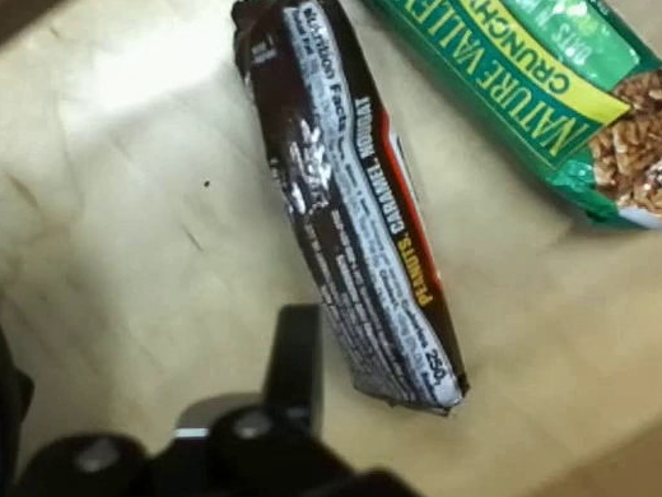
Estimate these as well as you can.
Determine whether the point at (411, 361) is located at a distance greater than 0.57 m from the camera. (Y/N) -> N
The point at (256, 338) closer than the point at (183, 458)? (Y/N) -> N
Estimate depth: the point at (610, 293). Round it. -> Around 0.27 m
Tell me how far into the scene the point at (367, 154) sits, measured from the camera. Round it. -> Around 0.25 m
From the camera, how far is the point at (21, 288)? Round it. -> Around 0.28 m
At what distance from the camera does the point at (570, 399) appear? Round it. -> Around 0.28 m
